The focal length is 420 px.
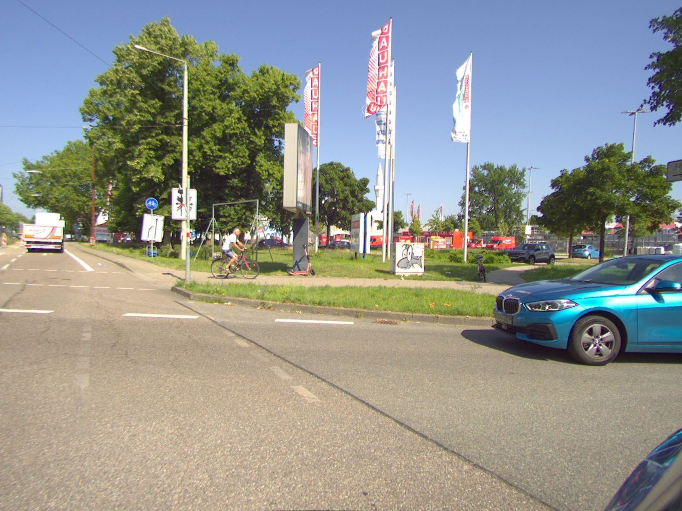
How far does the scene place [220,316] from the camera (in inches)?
316

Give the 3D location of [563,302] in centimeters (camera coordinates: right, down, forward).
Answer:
(296, 61, 585)

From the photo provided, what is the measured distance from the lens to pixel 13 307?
27.1ft

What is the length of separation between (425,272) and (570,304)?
447 inches

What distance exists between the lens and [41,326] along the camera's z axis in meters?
6.67

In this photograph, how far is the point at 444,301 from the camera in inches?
366

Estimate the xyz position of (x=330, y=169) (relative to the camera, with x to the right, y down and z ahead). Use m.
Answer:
(-1.02, -7.86, 40.07)

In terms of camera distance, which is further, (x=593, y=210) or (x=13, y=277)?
(x=593, y=210)

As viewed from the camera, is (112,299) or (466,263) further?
(466,263)

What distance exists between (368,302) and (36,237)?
3345 cm

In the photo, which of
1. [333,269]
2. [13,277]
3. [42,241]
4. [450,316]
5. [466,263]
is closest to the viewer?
[450,316]

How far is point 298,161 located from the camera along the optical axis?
1471cm

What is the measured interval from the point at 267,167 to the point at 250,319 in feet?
106

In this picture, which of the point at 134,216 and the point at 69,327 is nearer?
the point at 69,327

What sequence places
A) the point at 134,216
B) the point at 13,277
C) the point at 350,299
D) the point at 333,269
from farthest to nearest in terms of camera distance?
1. the point at 134,216
2. the point at 333,269
3. the point at 13,277
4. the point at 350,299

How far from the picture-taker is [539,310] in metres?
5.94

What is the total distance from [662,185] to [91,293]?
27504 millimetres

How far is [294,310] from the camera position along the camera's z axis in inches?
362

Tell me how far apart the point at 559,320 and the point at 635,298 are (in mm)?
989

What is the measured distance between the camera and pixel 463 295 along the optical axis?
997 centimetres

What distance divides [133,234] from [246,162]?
1585 cm

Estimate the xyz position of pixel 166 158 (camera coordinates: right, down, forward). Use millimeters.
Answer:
(-16488, -8769, 38804)

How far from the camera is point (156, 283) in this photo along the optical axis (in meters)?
13.6
